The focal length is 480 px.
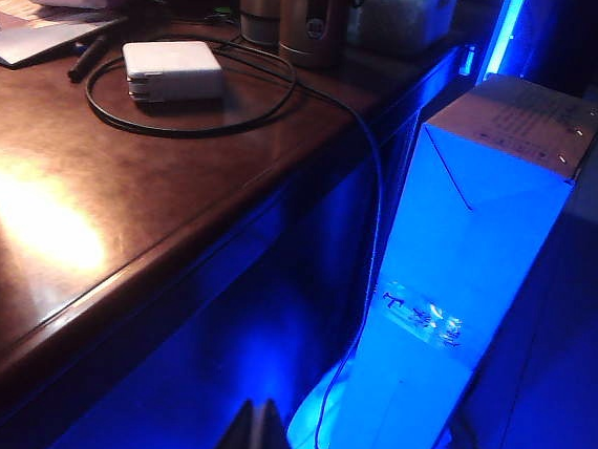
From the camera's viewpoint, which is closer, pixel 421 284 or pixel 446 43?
pixel 421 284

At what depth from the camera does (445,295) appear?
42.9cm

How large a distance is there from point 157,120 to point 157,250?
0.159m

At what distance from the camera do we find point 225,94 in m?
0.442

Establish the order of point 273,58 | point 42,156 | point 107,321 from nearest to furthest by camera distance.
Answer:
point 107,321
point 42,156
point 273,58

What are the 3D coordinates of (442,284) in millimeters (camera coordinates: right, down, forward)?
(128, 54, 425)

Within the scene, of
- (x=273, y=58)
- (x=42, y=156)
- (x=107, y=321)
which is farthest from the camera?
(x=273, y=58)

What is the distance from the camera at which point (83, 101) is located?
0.408 metres

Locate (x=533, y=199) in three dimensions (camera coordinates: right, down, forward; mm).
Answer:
(168, -18, 342)

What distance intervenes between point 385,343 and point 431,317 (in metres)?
0.076

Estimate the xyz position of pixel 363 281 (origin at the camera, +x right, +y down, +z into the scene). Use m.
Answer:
(0.122, 0.108, 0.901)

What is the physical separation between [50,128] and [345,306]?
0.679 metres

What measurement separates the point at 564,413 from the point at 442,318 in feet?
2.857

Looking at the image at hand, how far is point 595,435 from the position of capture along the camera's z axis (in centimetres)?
104.9

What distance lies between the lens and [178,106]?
0.414 metres

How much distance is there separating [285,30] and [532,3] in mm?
356

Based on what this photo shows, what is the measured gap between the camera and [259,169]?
34.8cm

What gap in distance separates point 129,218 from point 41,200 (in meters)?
0.058

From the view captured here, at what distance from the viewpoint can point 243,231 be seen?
32.0 centimetres

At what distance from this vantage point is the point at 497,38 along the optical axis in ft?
2.152

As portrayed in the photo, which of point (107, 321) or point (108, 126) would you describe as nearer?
point (107, 321)

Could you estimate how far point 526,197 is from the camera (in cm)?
34.5
